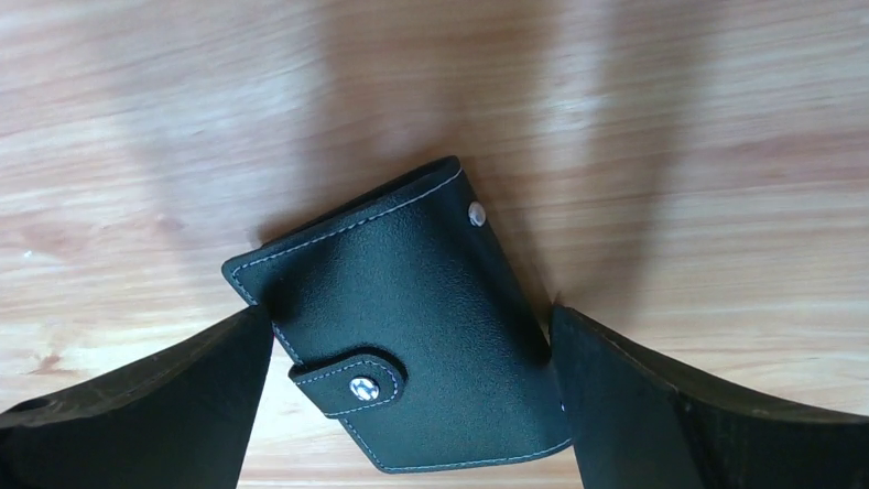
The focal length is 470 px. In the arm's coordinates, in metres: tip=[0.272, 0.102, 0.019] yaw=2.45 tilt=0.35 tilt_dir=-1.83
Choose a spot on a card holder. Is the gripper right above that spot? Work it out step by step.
Card holder: pixel (405, 319)
Spot straight below the gripper: (392, 318)
Error right in the picture ≈ 0.006 m
Error up in the picture ≈ 0.008 m
Picture right, in the arm's axes = (cos(yaw), sin(yaw)) = (cos(2.45), sin(2.45)) = (-0.770, 0.638)
Picture up, in the arm's axes = (-sin(yaw), cos(yaw)) = (-0.638, -0.770)
Move = error right × picture right + error up × picture up = 0.006 × (-0.770, 0.638) + 0.008 × (-0.638, -0.770) = (-0.010, -0.002) m
New position = tip + move = (0.272, 0.102) + (-0.010, -0.002) = (0.262, 0.100) m
Distance to move = √((-0.010)² + (-0.002)²) = 0.010 m
Lined up (within 0.02 m)? 0.010 < 0.02, so yes
